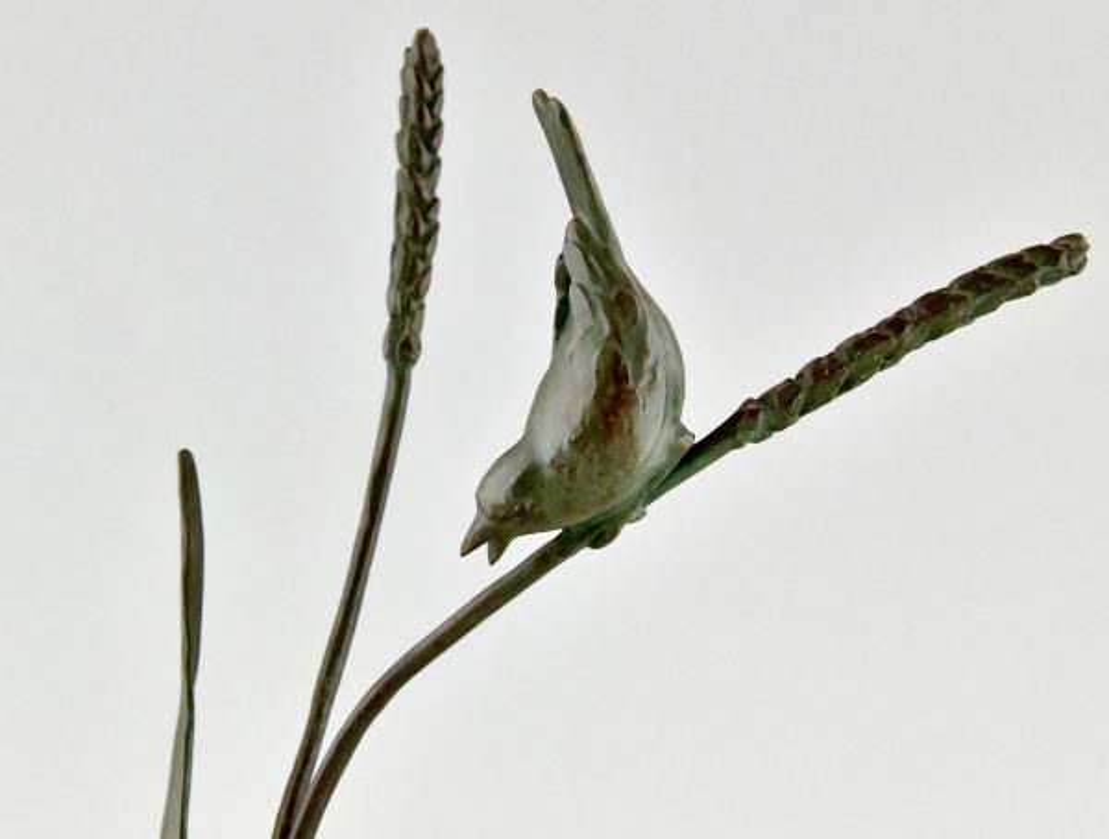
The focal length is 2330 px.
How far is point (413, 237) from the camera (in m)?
0.643
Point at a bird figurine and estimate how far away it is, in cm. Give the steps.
Location: (588, 383)
Endpoints: (562, 106), (596, 546)
Apparent size = √((596 - 562)² + (546 - 106)²) = 441 px
Physical size ≈ 11.8 cm
Distance from the camera = focal length · physical size / apparent size = 2330 · 11.8 / 441 = 62.3 cm
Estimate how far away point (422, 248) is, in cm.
64.6
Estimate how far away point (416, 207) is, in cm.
64.1
